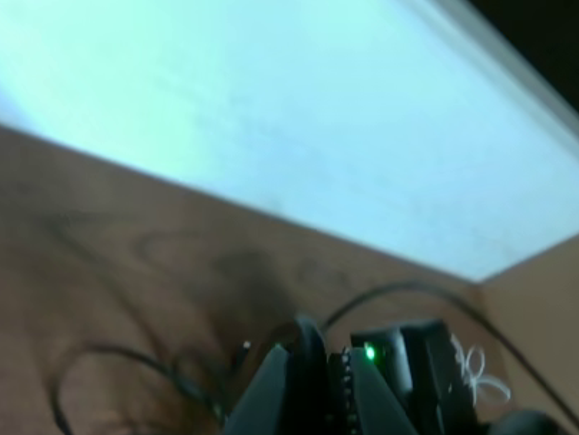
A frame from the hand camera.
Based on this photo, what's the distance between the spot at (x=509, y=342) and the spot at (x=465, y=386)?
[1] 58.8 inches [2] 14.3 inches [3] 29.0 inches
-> 3
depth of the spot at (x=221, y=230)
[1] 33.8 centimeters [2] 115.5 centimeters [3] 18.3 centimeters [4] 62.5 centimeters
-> 4
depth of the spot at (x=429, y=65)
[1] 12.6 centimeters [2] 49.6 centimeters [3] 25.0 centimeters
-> 2
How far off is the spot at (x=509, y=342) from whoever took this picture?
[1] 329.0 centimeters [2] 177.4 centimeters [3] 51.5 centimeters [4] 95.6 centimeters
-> 4
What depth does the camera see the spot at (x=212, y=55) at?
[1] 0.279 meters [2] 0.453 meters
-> 2
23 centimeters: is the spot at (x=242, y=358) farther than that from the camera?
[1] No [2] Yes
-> 2
